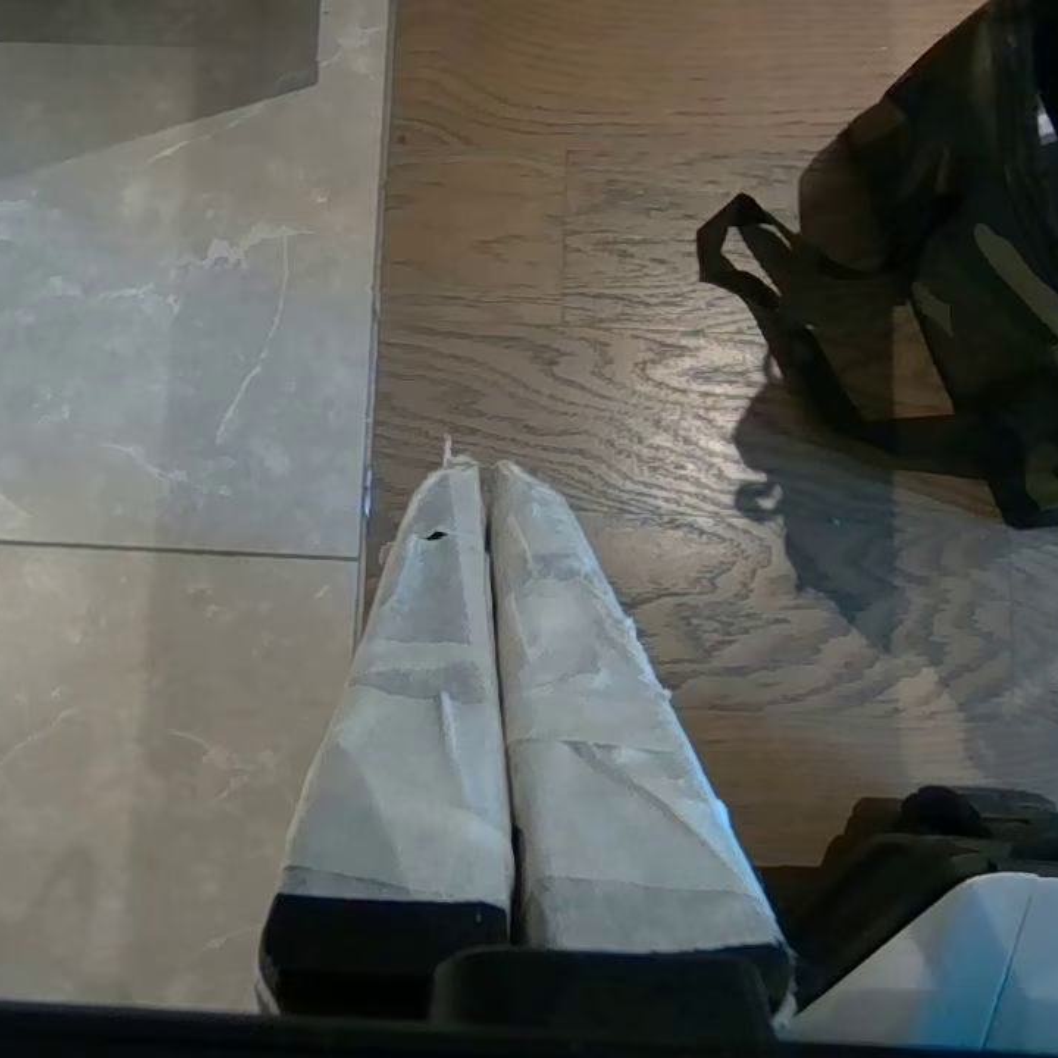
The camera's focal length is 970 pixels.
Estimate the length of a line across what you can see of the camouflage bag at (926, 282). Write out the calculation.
True span ≈ 27.8 cm
Endpoints: (865, 112), (1014, 525)
Span in the image = √((1014 - 865)² + (525 - 112)²) = 439 px
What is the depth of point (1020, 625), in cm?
60.1
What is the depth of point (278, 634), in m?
0.607
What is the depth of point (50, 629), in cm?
60.9
